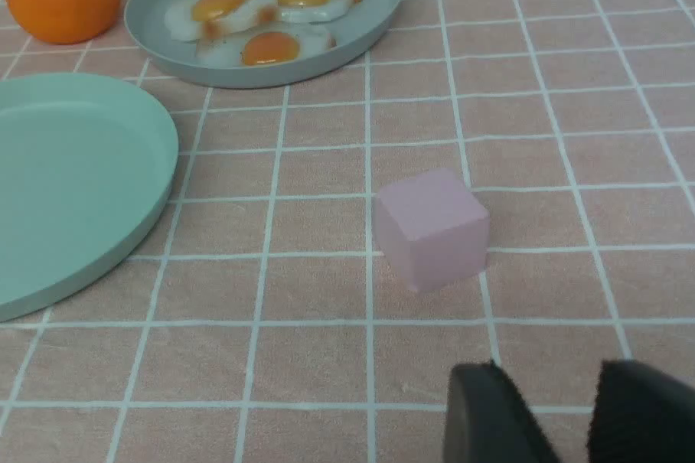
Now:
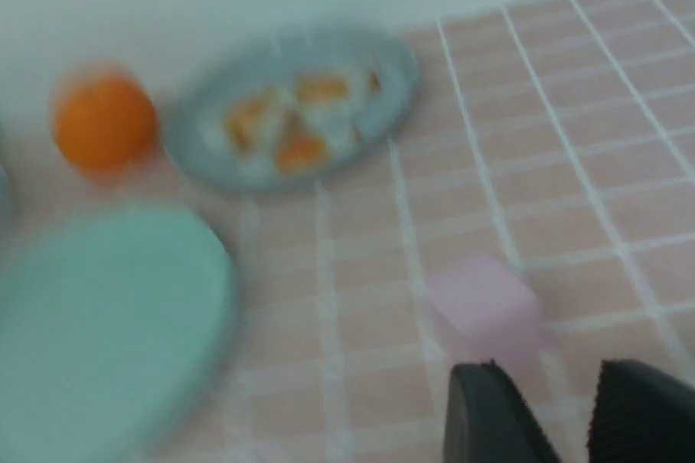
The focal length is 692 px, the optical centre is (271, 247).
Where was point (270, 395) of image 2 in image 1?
[200, 276]
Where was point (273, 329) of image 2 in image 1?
[214, 215]
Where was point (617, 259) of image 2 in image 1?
[569, 195]
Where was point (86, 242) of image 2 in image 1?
[30, 101]
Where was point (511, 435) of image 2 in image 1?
on the gripper
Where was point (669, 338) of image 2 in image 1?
[605, 274]
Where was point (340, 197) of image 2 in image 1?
[304, 98]
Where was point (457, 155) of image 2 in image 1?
[430, 76]
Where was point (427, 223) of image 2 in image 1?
[388, 136]
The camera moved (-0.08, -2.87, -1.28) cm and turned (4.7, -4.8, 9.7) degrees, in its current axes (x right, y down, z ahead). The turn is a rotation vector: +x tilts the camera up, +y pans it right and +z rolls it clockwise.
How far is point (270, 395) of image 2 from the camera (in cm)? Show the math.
Match in image 1: (200, 276)
Lens distortion: small
With the camera's turn undone = (200, 276) rotated by (-4.7, 4.8, -9.7) degrees = (268, 339)
Parallax in y = 339 − 395 = -56 px
Pixels from centre = 339 − 247 = 92 px
Depth = (focal length × move down − pixels from centre × move ahead) / parallax = (692 × (-2.87) − 92 × (-1.28)) / (-56) = (-1986.04 − (-117.76)) / (-56) = -1868.28 / (-56) = 33.4 cm
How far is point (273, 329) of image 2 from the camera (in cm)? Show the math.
Match in image 1: (214, 215)
Lens distortion: small
With the camera's turn undone = (214, 215) rotated by (-4.7, 4.8, -9.7) degrees = (272, 277)
Parallax in y = 277 − 329 = -52 px
Pixels from centre = 277 − 247 = 30 px
Depth = (focal length × move down − pixels from centre × move ahead) / parallax = (692 × (-2.87) − 30 × (-1.28)) / (-52) = (-1986.04 − (-38.4)) / (-52) = -1947.64 / (-52) = 37.5 cm
